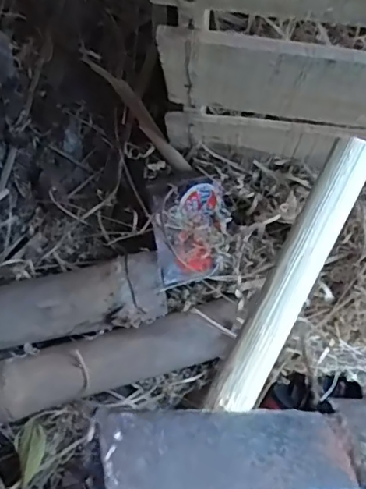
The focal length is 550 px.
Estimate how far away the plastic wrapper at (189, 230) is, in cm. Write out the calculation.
Edges: (187, 173), (187, 283)
Real size ≈ 9.4 cm
Size in pixels = 283 - 173 = 110 px
Depth = focal length × real size / size in pixels = 550 × 9.4 / 110 = 47.0 cm
